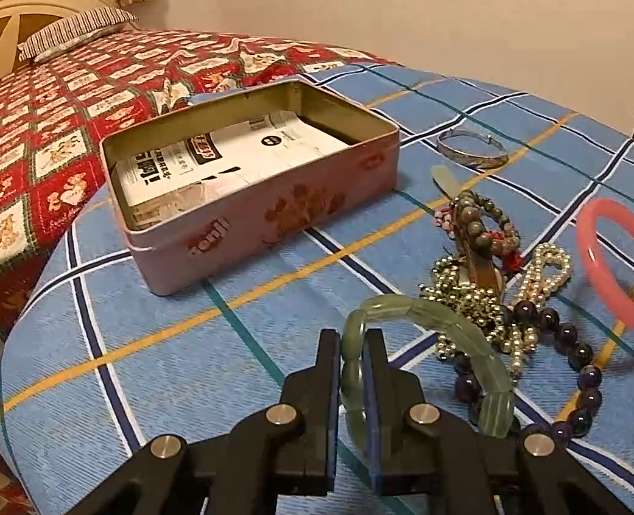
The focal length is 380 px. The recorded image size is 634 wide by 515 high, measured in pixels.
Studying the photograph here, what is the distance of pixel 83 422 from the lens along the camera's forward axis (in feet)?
0.475

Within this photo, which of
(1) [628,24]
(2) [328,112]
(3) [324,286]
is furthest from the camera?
(1) [628,24]

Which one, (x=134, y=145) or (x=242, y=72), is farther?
(x=242, y=72)

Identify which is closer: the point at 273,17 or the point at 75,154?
the point at 75,154

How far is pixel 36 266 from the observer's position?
0.312 meters

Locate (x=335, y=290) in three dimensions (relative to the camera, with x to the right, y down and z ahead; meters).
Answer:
(0.010, 0.018, 0.211)

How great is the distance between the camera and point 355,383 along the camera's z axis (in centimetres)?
11.5

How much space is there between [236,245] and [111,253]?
0.318 feet

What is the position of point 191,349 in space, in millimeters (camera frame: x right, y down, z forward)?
(-65, 48, 183)

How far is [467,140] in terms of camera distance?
0.327 meters

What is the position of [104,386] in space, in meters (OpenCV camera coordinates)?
(-0.109, 0.066, 0.161)

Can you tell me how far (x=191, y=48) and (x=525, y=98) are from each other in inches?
28.54

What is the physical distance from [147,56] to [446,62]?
1.113 m

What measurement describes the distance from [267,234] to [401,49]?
59.36 inches

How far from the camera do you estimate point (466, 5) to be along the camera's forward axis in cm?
106.6

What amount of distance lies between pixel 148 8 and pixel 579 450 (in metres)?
2.582

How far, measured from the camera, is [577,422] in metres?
0.131

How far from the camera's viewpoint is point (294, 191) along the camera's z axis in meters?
0.223

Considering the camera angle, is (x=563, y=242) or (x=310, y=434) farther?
(x=563, y=242)

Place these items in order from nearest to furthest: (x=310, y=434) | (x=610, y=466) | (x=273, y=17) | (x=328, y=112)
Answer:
(x=310, y=434) < (x=610, y=466) < (x=328, y=112) < (x=273, y=17)

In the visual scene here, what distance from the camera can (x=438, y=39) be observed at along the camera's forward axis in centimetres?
124.5

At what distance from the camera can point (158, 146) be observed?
0.985 feet

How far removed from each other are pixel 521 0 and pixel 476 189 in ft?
3.860
